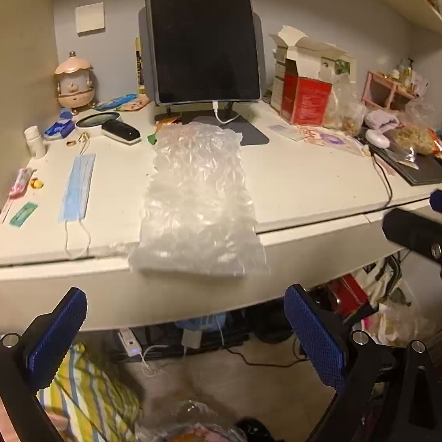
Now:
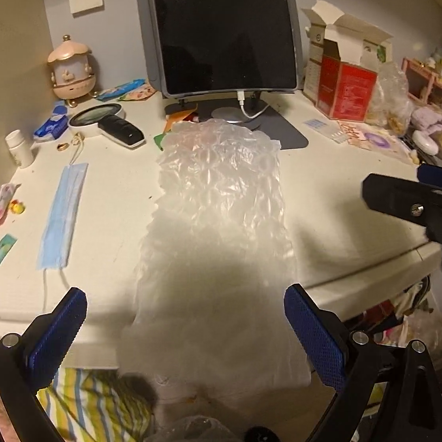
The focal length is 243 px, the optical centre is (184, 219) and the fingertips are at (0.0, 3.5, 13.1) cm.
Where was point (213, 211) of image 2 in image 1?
[193, 181]
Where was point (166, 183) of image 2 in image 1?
[159, 164]
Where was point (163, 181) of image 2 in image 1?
[157, 163]
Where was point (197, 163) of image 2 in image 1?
[182, 149]
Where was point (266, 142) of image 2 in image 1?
[232, 134]
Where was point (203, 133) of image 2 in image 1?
[186, 129]
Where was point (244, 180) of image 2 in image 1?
[216, 159]
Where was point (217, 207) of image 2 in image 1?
[196, 178]
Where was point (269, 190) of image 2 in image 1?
[233, 165]
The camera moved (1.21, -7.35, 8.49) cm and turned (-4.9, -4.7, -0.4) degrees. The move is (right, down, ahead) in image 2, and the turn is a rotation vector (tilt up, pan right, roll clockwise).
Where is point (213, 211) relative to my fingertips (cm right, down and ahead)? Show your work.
In image 1: (193, 181)
Lens distortion: small
With the camera's turn undone = (193, 181) rotated by (4.9, 4.7, 0.4) degrees = (214, 159)
Disparity in y = 159 - 211 = -52 px
Pixels from centre = 159 - 219 = -60 px
Depth = (focal length * move down - pixels from centre * move ahead) / disparity = (243 * (-7.35) - (-60) * 8.49) / (-52) = (-1786.05 - (-509.4)) / (-52) = -1276.65 / (-52) = 24.6 cm
Right of the camera = (x - centre x) * depth / focal length = (213 - 184) * 24.6 / 243 = 2.9 cm
Down from the camera = (y - centre y) * depth / focal length = (211 - 219) * 24.6 / 243 = -0.8 cm
From the fingertips = (right, down, depth) - fingertips = (2.9, -0.8, 24.6) - (0.0, 3.5, 13.1) = (2.9, -4.3, 11.5) cm
Would closing now pinch that exact spot? no
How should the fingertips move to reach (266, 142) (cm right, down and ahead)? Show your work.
In image 1: (232, 134)
Lens distortion: small
With the camera's turn undone = (232, 134) rotated by (4.9, 4.7, 0.4) degrees = (256, 108)
Disparity in y = 108 - 142 = -34 px
Pixels from centre = 108 - 219 = -111 px
Depth = (focal length * move down - pixels from centre * move ahead) / disparity = (243 * (-7.35) - (-111) * 8.49) / (-34) = (-1786.05 - (-942.39)) / (-34) = -843.66 / (-34) = 24.8 cm
Right of the camera ~ 9.1 cm
Down from the camera ~ -8.6 cm
From the fingertips = (right, down, depth) - fingertips = (9.1, -8.6, 24.8) - (0.0, 3.5, 13.1) = (9.1, -12.1, 11.7) cm
Would closing now pinch that exact spot? no
